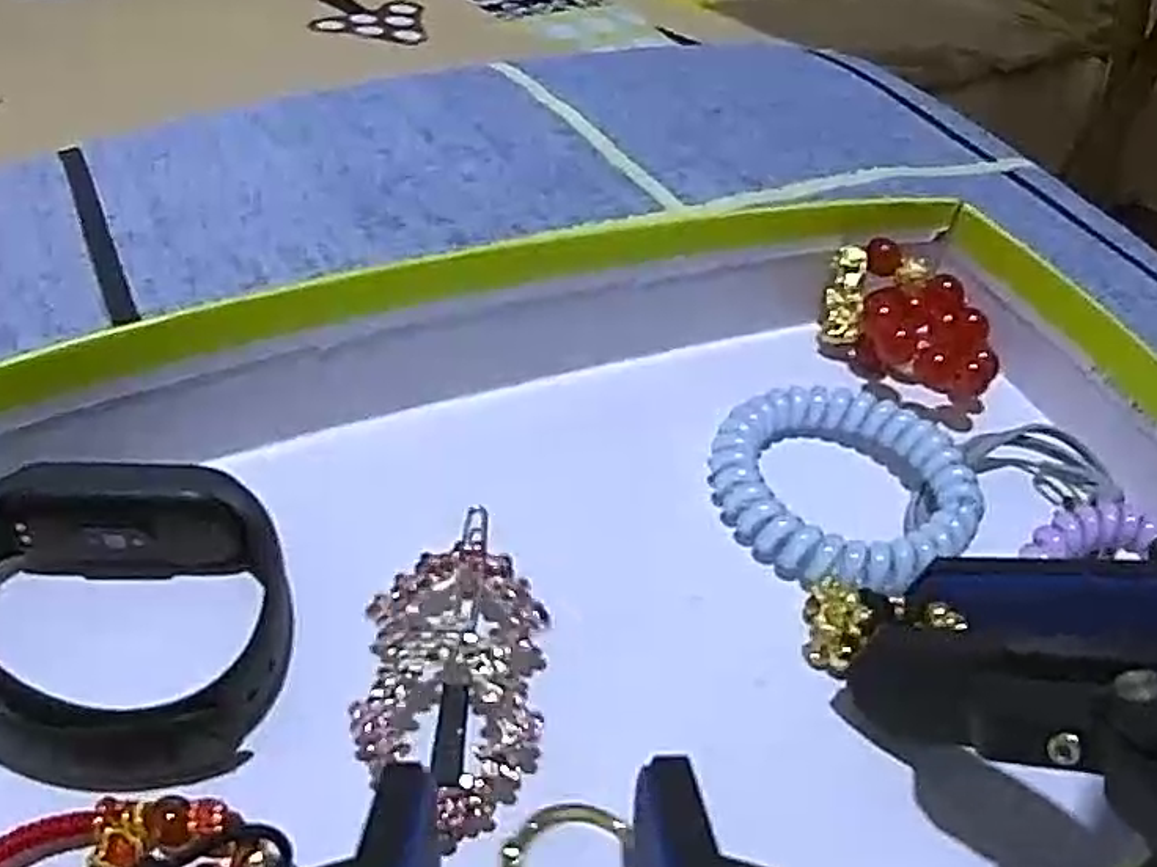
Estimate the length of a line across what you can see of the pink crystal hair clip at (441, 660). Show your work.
True size ≈ 3.8 cm
Edge pixels: (380, 593), (538, 766)
Size in pixels = √((538 - 380)² + (766 - 593)²) = 234 px
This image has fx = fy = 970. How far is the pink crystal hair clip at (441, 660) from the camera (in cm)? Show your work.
Distance = focal length · true size / size in pixels = 970 · 3.8 / 234 = 15.8 cm
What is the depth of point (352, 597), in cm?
16.3
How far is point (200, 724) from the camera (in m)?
0.132
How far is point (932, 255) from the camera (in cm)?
23.2
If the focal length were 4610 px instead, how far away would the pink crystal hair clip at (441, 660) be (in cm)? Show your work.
Distance = focal length · true size / size in pixels = 4610 · 3.8 / 234 = 74.9 cm
